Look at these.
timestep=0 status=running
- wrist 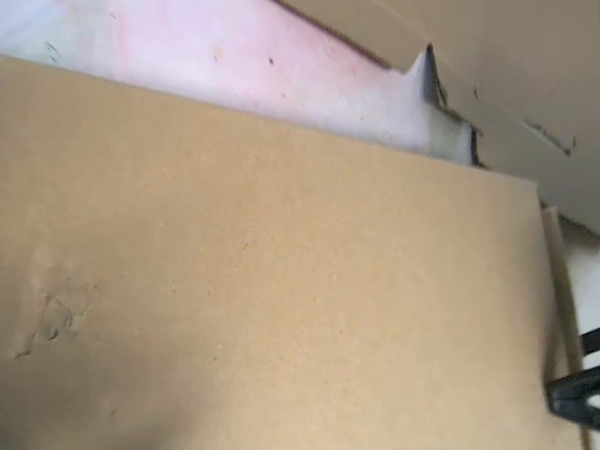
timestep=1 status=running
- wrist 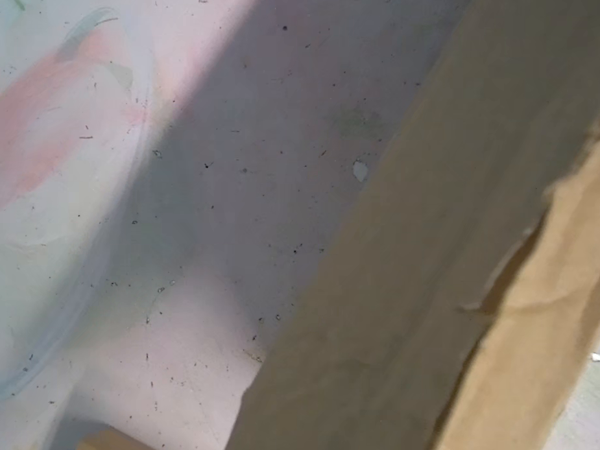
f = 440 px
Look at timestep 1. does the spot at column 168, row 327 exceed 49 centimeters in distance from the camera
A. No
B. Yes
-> A
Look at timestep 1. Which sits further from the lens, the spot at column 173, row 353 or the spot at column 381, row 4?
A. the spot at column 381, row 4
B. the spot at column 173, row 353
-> A
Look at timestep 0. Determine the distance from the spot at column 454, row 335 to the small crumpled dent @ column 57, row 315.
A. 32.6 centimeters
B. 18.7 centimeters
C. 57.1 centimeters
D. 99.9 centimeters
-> B
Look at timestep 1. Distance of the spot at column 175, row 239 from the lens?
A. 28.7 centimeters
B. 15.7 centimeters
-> A
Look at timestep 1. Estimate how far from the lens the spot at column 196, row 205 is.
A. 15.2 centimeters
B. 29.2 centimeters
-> B
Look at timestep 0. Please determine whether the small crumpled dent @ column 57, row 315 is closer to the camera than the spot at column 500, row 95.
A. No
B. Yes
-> B
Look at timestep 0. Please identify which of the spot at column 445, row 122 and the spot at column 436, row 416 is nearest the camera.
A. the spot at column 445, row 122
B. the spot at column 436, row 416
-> B
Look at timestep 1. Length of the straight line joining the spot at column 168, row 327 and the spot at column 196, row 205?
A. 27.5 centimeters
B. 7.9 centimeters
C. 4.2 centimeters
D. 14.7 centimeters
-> B
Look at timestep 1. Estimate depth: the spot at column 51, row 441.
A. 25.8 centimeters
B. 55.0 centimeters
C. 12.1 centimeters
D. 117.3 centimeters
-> A
